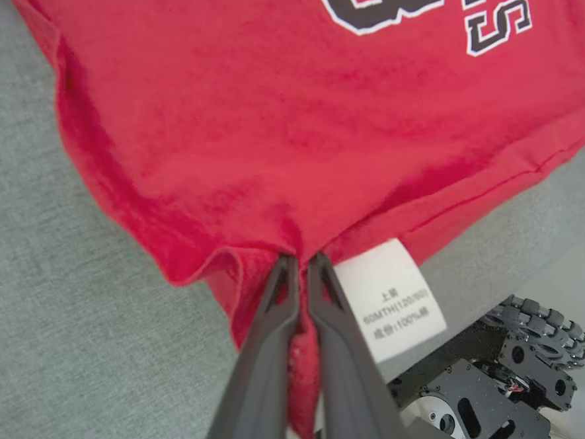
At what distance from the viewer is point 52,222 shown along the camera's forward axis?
4.39 inches

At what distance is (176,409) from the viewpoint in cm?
12.5

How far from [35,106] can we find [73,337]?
82 mm

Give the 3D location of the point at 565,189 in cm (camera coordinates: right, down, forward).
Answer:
(17.4, -1.9, 20.2)

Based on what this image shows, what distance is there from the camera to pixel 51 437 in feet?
0.357

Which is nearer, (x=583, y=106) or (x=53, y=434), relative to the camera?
(x=53, y=434)

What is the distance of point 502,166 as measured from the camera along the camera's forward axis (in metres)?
0.156

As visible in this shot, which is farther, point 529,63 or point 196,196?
point 529,63

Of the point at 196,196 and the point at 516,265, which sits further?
the point at 516,265

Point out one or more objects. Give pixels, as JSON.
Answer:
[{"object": "white care label", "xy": [392, 297]}]

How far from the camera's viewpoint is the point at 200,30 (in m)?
0.124

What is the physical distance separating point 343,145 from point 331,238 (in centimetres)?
4.6

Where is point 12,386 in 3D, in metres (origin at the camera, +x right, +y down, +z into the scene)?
(-0.093, 0.056, 0.105)

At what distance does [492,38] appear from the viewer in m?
0.166

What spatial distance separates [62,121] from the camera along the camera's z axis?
0.359 feet

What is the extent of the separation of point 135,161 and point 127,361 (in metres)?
0.072

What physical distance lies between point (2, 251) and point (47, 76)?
0.208ft

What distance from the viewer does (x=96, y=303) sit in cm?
11.4
